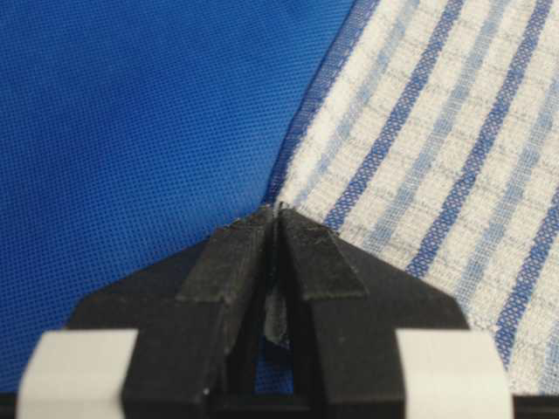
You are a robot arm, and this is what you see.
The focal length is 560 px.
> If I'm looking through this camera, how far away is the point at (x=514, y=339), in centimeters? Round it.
9 centimeters
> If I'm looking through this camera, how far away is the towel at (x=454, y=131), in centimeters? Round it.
16 centimeters
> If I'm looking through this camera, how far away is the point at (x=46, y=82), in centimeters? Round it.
17 centimeters
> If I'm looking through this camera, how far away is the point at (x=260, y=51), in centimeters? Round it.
17 centimeters
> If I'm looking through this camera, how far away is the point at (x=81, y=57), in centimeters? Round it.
17 centimeters
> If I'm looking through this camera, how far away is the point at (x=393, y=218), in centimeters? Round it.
15 centimeters
